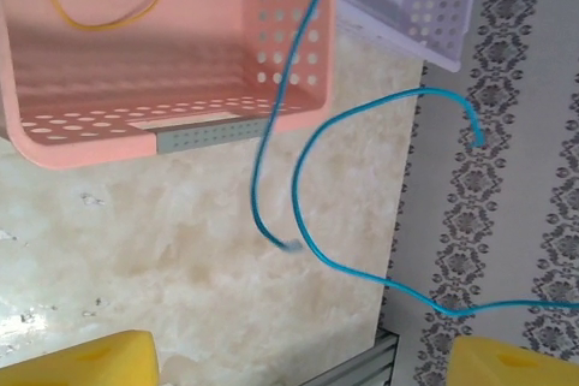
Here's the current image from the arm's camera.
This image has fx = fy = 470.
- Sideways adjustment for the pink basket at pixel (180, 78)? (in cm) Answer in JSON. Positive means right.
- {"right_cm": -8.6}
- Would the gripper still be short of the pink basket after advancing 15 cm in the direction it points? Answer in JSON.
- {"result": true}
